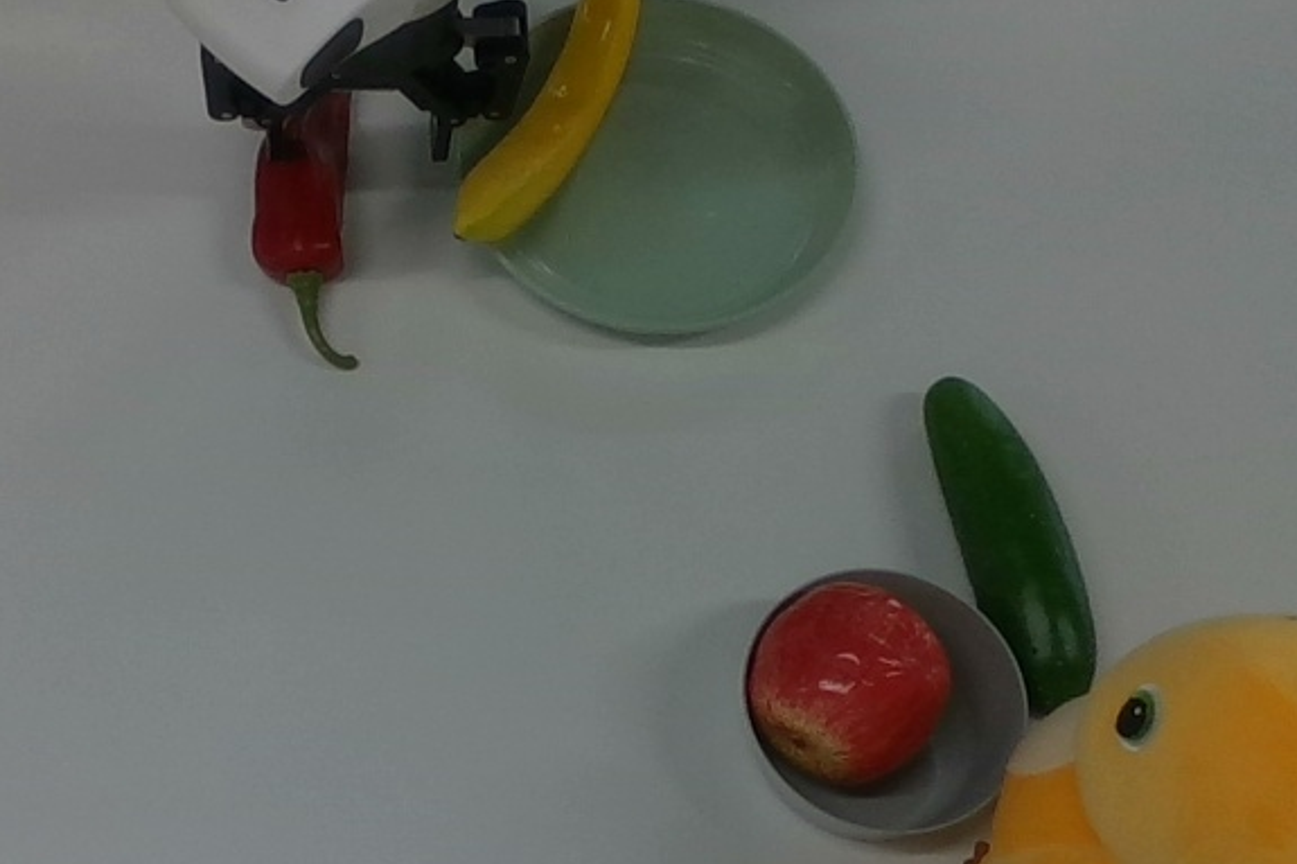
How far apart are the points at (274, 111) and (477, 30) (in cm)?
10.1
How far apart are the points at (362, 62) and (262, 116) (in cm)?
9.9
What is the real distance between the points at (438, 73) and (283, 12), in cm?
16.4
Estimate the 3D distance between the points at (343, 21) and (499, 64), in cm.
14.2
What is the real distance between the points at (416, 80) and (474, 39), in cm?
3.1
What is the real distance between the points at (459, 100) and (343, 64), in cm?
10.0
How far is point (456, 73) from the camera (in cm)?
91.7
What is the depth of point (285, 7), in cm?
74.3
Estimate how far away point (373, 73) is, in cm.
82.7
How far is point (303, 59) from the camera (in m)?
0.744
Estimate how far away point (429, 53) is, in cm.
82.9
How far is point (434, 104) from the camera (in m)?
0.894
